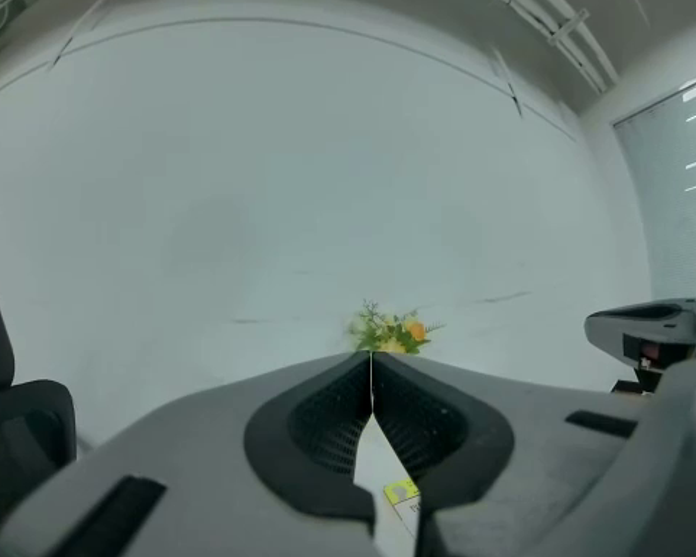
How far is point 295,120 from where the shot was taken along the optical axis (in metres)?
0.53

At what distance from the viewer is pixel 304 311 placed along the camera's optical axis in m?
0.53

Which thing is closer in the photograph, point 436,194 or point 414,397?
point 414,397

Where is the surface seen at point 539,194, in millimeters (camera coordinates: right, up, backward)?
(912, 377, -768)

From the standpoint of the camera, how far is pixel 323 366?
10.0 centimetres

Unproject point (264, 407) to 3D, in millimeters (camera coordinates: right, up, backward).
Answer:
(-28, -43, -68)

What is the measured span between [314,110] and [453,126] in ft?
1.76

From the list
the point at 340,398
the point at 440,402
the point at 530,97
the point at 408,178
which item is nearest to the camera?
the point at 440,402

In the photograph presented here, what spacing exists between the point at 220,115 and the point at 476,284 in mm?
942

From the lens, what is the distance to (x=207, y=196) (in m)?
0.48

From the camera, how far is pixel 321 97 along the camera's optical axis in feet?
1.80

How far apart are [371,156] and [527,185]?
0.78 m

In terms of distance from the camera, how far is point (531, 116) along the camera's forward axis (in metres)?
0.84

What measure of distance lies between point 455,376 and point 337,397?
49 millimetres

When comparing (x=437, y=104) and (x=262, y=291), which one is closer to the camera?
(x=262, y=291)

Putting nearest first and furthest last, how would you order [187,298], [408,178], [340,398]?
[340,398], [187,298], [408,178]

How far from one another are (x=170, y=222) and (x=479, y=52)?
74.93 inches

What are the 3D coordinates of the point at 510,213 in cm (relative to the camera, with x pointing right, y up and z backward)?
(64.1, 24.3, -70.3)

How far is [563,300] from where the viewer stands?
0.77 m

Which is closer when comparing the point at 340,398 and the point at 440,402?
the point at 440,402

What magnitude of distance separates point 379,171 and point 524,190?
71.7 centimetres

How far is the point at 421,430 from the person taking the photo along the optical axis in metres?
0.08

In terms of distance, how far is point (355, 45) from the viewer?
1.916 feet
